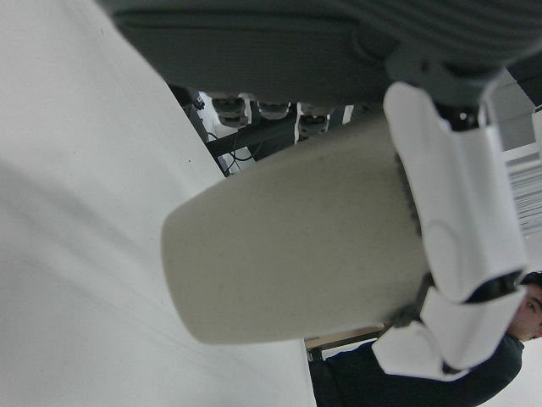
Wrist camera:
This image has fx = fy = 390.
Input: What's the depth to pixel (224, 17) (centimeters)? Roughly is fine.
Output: It's roughly 7 centimeters from the lens.
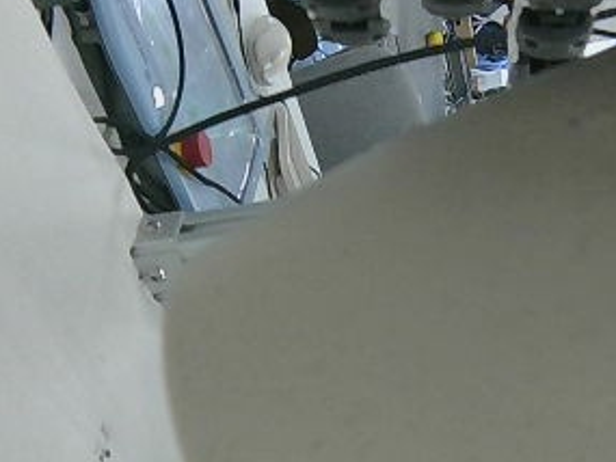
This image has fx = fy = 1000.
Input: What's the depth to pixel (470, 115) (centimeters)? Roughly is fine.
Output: It's roughly 12 centimeters from the lens.
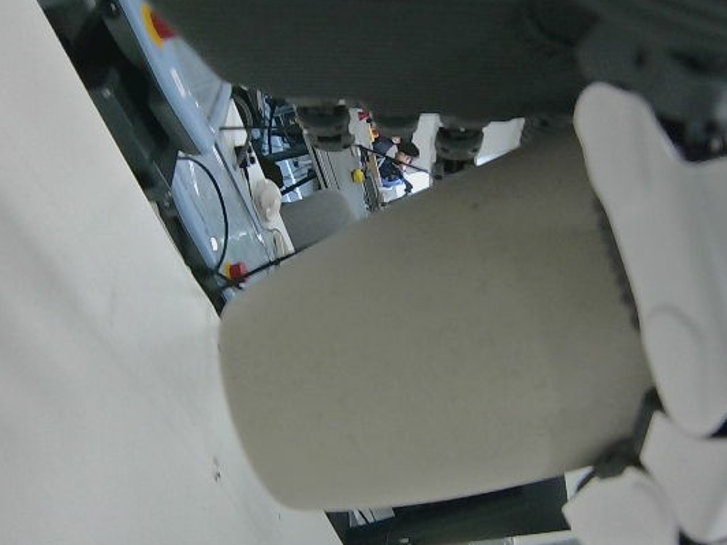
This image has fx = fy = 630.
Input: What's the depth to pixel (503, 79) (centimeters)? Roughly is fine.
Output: It's roughly 8 centimeters from the lens.
